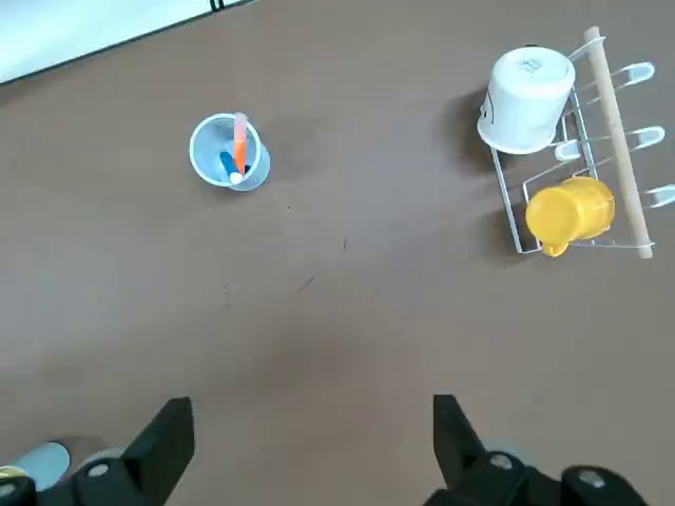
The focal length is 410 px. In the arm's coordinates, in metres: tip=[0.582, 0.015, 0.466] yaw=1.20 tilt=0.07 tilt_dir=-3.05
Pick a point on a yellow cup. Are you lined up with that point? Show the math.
Yellow cup: pixel (575, 210)
Going straight down, the gripper lands at: (343, 274)
Gap right in the picture: about 0.251 m
Gap up in the picture: about 0.085 m
Picture right, in the arm's axes = (cos(yaw), sin(yaw)) = (cos(1.20), sin(1.20)) = (0.362, 0.932)
Picture up, in the arm's axes = (-sin(yaw), cos(yaw)) = (-0.932, 0.362)
Move = gap right * picture right + gap up * picture up = 0.251 * (0.362, 0.932) + 0.085 * (-0.932, 0.362) = (0.012, 0.265) m
Goal = tip + move = (0.582, 0.015) + (0.012, 0.265) = (0.594, 0.280) m
Distance to move = sqrt(0.012^2 + 0.265^2) = 0.265 m
Lined up (within 0.02 m)? 0.265 >= 0.02, so no
